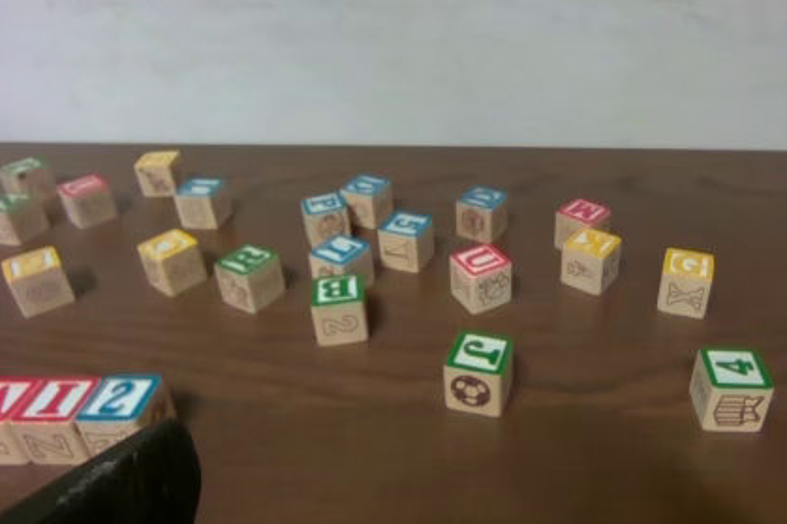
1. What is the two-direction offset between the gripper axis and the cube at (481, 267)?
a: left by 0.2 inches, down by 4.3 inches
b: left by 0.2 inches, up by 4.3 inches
a: left by 0.2 inches, down by 4.3 inches
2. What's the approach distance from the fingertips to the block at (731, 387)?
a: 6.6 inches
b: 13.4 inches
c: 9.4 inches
a: 6.6 inches
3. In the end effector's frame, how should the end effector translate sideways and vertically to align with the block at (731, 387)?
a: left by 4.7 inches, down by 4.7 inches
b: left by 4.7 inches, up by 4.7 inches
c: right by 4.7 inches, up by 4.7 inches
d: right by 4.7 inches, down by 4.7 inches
d: right by 4.7 inches, down by 4.7 inches
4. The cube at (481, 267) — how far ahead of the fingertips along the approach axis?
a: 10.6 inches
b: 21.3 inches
a: 10.6 inches
